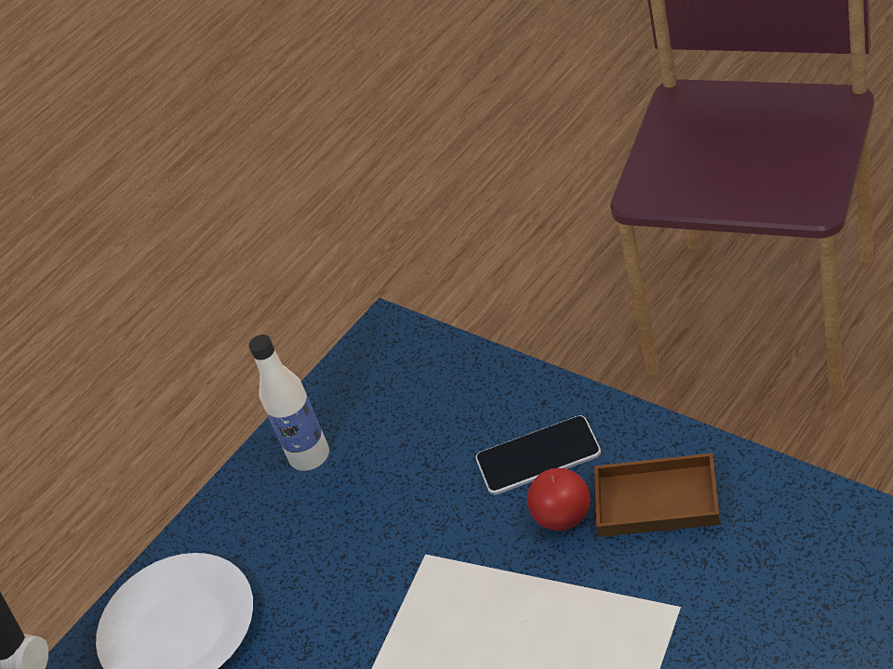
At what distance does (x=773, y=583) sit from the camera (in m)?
1.890

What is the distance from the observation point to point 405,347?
2.311 metres

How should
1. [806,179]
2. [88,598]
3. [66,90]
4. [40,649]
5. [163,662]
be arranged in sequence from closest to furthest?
[40,649]
[163,662]
[806,179]
[88,598]
[66,90]

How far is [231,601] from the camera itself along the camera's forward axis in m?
2.041

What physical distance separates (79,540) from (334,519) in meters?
1.360

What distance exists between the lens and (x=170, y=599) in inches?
81.58

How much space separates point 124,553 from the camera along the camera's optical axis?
10.667ft

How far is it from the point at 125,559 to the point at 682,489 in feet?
5.203

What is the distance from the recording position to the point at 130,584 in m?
2.082

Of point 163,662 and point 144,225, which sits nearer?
point 163,662

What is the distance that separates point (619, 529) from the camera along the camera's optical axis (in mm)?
1980

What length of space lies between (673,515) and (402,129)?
2.235 metres

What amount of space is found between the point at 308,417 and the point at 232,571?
0.232m

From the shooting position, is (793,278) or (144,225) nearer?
(793,278)

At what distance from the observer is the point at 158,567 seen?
2.093m

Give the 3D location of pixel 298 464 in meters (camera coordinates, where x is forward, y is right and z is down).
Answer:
(2.176, -0.207, 0.181)

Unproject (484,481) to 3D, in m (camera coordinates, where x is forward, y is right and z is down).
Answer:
(2.099, 0.051, 0.198)
